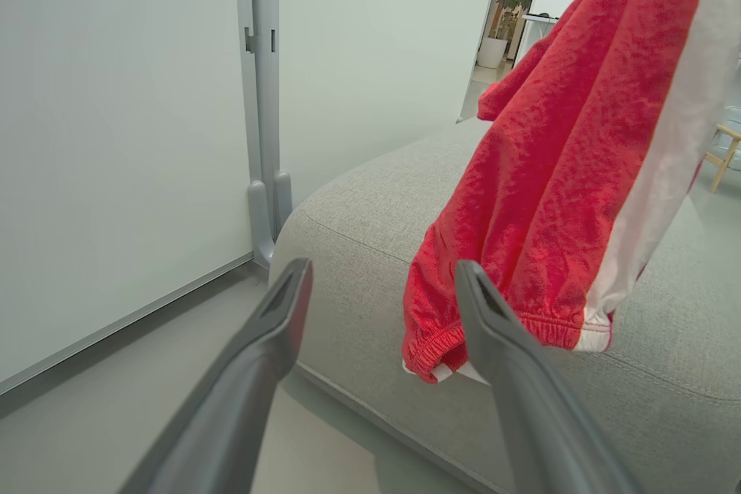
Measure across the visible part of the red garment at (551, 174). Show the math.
Real size ≈ 11.2 cm
Opposite edges: (478, 144), (670, 224)
Size in the image = √((670 − 478)² + (224 − 144)²) = 208 px
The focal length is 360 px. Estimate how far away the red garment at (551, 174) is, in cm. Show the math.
Depth = focal length × real size / size in the image = 360 × 11.2 / 208 = 19.4 cm
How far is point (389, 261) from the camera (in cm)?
38.5
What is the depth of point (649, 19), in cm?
16.2
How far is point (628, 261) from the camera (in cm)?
19.6
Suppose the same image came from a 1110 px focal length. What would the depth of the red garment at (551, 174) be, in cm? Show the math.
Depth = focal length × real size / size in the image = 1110 × 11.2 / 208 = 59.8 cm
